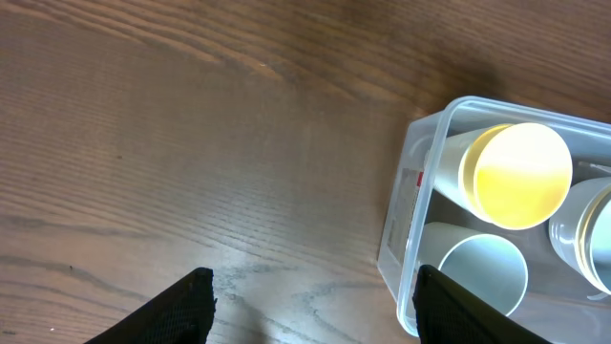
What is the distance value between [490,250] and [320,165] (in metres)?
0.170

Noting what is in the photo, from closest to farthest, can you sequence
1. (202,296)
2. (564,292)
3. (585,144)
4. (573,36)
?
(202,296)
(585,144)
(573,36)
(564,292)

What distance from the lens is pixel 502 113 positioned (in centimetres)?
22.4

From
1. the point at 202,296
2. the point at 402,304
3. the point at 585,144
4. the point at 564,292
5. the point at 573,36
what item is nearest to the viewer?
the point at 202,296

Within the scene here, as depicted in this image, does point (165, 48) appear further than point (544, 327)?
No

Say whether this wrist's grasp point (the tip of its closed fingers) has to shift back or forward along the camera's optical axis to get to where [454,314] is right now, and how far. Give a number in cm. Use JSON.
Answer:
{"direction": "back", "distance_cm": 2.6}

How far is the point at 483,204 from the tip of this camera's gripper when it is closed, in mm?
184

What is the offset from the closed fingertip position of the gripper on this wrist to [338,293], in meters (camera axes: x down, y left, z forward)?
(0.096, -0.033, 0.237)

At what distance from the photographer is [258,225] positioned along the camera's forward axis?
1.048ft

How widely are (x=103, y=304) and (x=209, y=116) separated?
222 mm

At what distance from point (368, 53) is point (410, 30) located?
0.050 m

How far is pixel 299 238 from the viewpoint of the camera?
32.4cm

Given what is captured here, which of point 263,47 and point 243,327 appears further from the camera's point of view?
point 243,327

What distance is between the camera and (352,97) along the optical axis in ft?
1.032

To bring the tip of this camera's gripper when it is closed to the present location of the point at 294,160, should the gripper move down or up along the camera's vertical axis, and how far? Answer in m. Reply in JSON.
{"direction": "up", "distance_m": 0.046}

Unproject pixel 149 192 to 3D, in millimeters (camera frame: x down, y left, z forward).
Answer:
(20, 159, 308)

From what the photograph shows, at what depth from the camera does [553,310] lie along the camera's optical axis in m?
0.353

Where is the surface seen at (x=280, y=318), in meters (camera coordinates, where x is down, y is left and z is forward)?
(0.156, 0.030, 0.330)

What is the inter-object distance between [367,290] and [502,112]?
21.8 centimetres

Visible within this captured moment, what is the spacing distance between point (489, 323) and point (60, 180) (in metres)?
0.369

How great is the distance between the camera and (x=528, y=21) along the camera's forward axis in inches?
12.62

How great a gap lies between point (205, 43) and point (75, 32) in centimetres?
12.1

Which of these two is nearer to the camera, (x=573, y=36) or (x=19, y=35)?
(x=19, y=35)

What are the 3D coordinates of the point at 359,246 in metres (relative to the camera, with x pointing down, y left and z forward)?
(0.078, -0.054, 0.329)

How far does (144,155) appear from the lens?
305 mm

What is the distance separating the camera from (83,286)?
31.2 cm

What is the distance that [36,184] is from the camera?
0.300 metres
